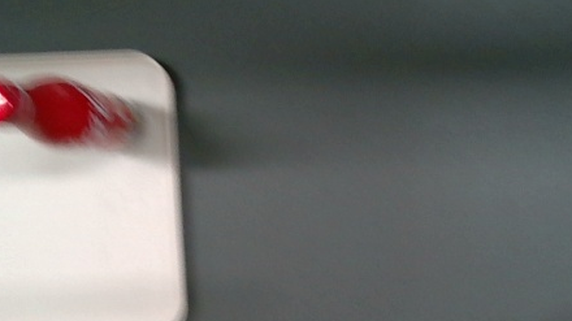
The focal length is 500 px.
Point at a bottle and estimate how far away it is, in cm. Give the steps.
Position in the image: (55, 109)
Endpoints: (45, 142), (49, 77)
Span in pixels = sqrt((49 - 45)**2 + (142 - 77)**2) = 65 px
Physical span ~ 4.5 cm
Depth = focal length * physical span / span in pixels = 500 * 4.5 / 65 = 34.6 cm
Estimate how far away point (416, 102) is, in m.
0.468
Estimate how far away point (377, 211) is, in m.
0.479
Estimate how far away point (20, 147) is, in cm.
47.3
